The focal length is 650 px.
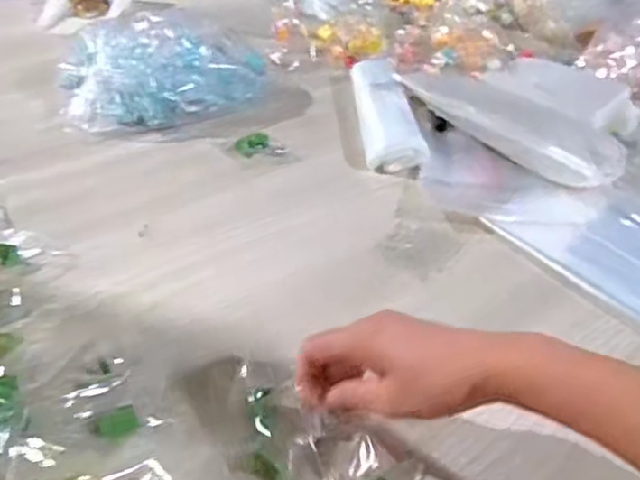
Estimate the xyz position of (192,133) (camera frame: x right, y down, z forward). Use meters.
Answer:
(-0.146, -0.122, 0.752)

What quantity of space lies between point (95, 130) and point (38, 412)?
1.232ft

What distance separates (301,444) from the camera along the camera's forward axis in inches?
16.83

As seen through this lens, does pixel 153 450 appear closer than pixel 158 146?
Yes

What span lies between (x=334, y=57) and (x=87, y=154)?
0.368 m

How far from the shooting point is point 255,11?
3.635 ft

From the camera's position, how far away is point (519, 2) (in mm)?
996

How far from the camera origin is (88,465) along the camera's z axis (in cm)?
41.2

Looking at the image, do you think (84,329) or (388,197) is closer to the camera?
(84,329)

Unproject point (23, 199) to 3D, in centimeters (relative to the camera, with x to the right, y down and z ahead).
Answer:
(-28.2, -3.8, 62.9)

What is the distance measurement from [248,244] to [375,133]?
8.42 inches

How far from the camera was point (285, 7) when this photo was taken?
3.330 ft

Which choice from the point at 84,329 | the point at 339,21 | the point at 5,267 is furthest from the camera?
the point at 339,21

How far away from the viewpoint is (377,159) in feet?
2.274

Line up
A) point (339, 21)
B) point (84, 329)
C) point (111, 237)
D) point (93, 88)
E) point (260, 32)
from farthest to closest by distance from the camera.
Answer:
point (260, 32) → point (339, 21) → point (93, 88) → point (111, 237) → point (84, 329)

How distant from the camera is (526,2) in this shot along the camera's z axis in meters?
0.985

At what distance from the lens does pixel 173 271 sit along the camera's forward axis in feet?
1.899

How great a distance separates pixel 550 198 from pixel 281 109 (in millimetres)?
335

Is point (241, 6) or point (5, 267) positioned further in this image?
point (241, 6)

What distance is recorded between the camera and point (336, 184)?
69.0cm

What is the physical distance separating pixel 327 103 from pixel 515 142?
0.831 ft

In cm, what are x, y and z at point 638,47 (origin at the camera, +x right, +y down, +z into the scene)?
(40.8, -24.7, 81.5)

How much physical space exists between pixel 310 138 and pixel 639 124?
0.392 metres
